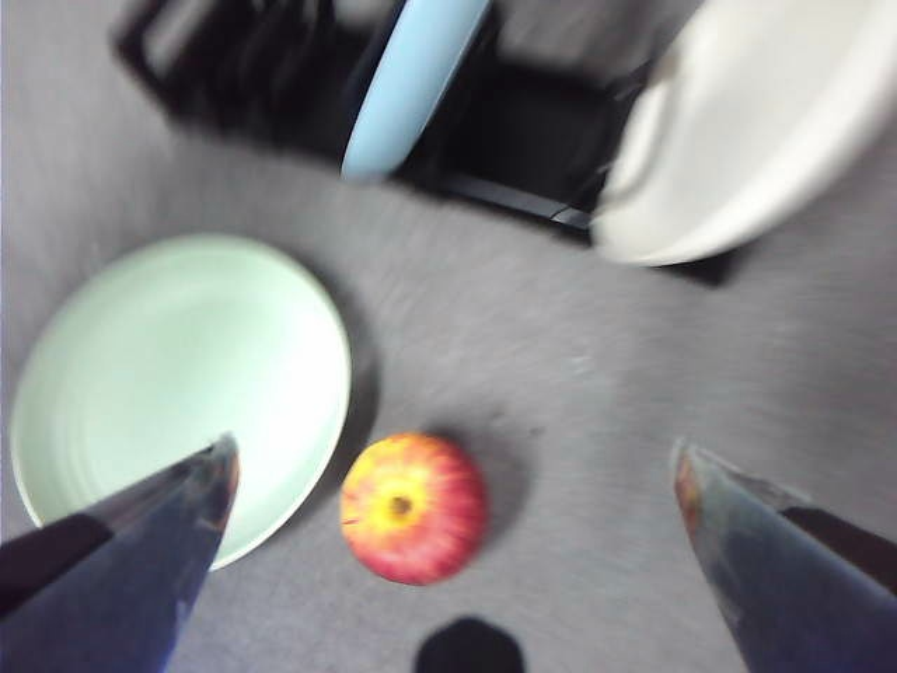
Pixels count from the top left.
1. Tell the distance of the fingers tips to the green plate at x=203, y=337. I need it in millimetres. Tell me briefly.
Distance from the fingertips to the green plate: 301 millimetres.
2. Which side of the fingers is the round red-and-yellow apple on, and how far over? I need it in millimetres. Answer in a sentence.
The lateral shift required before the jaws line up with the round red-and-yellow apple is 19 millimetres to the left.
3. Vertical misalignment, gripper frame, to the round red-and-yellow apple: how much and which way? I need it in millimetres. Answer in a sentence.
The gripper's vertical error to the round red-and-yellow apple, expressed in its own frame, is 105 millimetres down.
